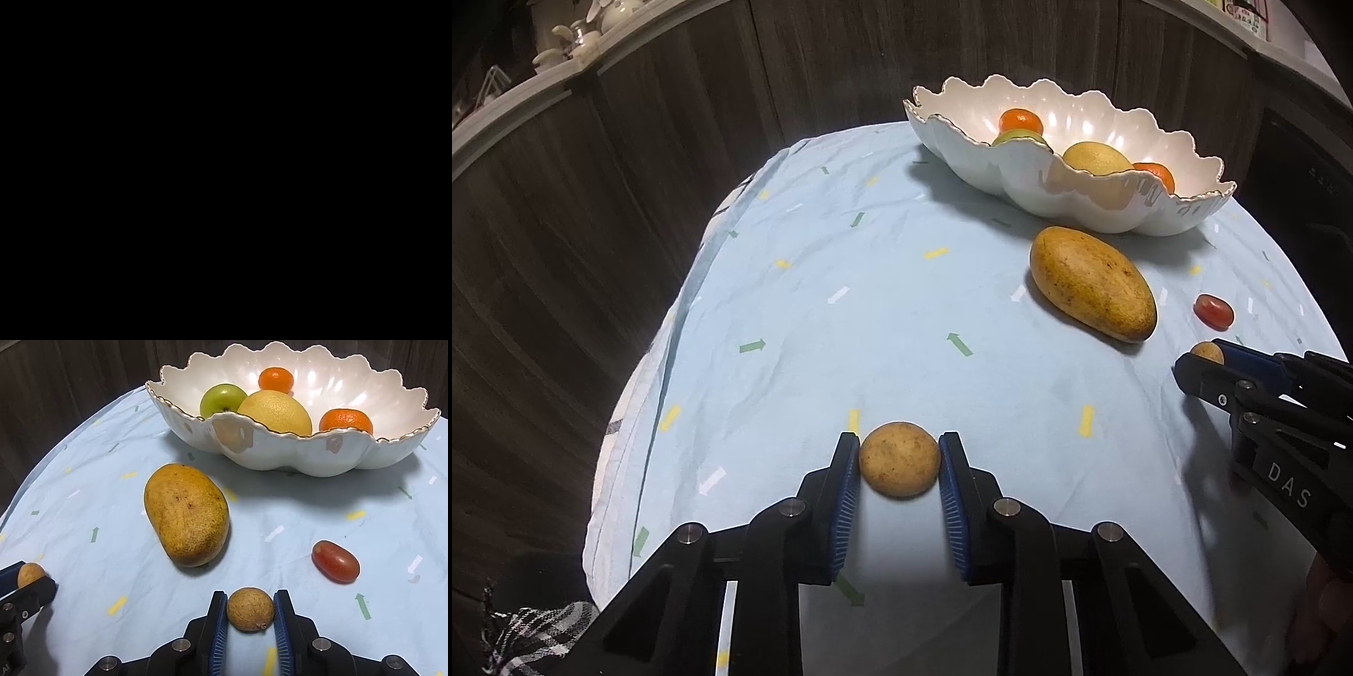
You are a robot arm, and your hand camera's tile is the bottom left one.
Determine the physical width of the red oval fruit located at (336, 560). I need it in centimetres. Roughly is fine. Use a full sentence.
The red oval fruit located at (336, 560) is roughly 2 centimeters across.
The white scalloped bowl located at (286, 458) is how far from the yellow citrus located at (276, 412) (centimetres)? Roughly is fine. Use a full sentence.
Going straight from the yellow citrus located at (276, 412) to the white scalloped bowl located at (286, 458) covers 4 centimeters.
Checking: how far is the white scalloped bowl located at (286, 458) from my camera right now (centimetres)? Roughly is fine. Use a full sentence.
Along the camera's viewing axis, the white scalloped bowl located at (286, 458) is 15 centimeters out.
